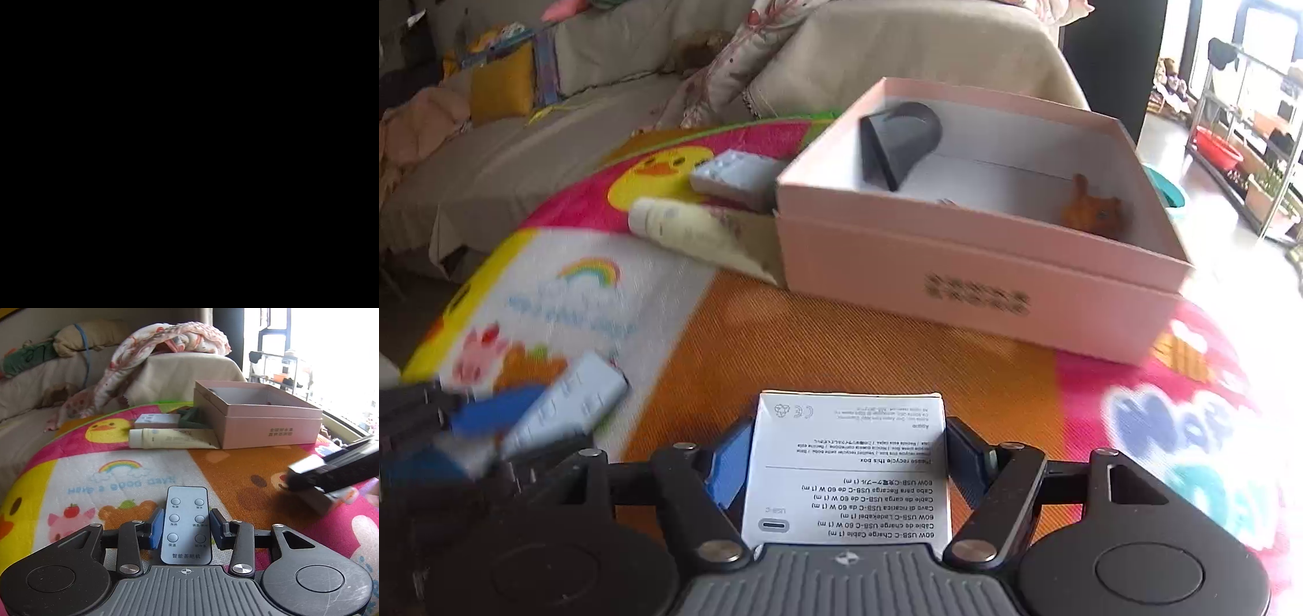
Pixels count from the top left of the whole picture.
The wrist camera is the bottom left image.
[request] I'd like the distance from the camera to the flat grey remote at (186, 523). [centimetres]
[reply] I'd say 13.1 cm.
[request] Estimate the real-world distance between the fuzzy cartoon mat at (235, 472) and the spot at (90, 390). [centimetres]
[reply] Just about 66.5 cm.
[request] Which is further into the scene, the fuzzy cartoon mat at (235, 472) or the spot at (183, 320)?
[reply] It's the spot at (183, 320).
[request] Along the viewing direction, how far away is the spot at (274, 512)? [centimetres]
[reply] 17.7 cm from the camera.
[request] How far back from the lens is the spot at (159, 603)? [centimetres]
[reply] Estimated at 4.5 cm.
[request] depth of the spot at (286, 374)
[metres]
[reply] The spot at (286, 374) sits about 2.106 m away.
